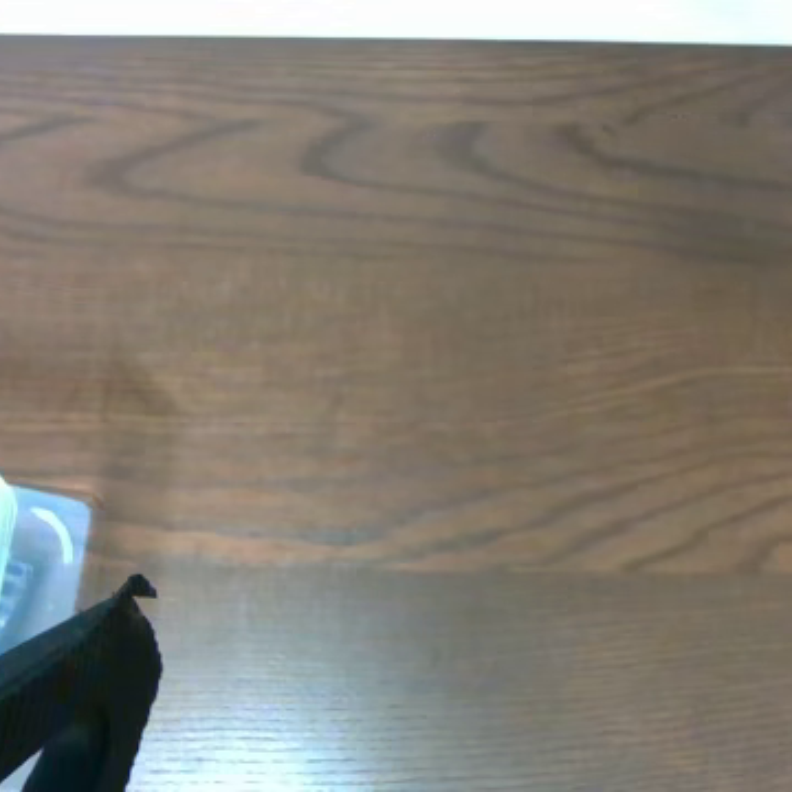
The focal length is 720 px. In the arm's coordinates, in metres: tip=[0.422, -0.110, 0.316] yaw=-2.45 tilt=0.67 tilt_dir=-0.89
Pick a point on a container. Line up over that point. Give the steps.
Container: pixel (5, 526)
Going straight down, the gripper lands at: (484, 590)
Error right in the picture ≈ -0.221 m
Error up in the picture ≈ 0.028 m
Picture right, in the arm's axes = (cos(yaw), sin(yaw)) = (cos(-2.45), sin(-2.45)) = (-0.770, -0.638)
Picture up, in the arm's axes = (-sin(yaw), cos(yaw)) = (0.638, -0.770)
Move = error right · picture right + error up · picture up = -0.221 · (-0.770, -0.638) + 0.028 · (0.638, -0.770) = (0.188, 0.119) m
Goal = tip + move = (0.422, -0.110) + (0.188, 0.119) = (0.610, 0.009) m
Length of the move = √(0.188² + 0.119²) = 0.222 m
Lined up before the move (within 0.02 m)? 0.222 ≥ 0.02, so no
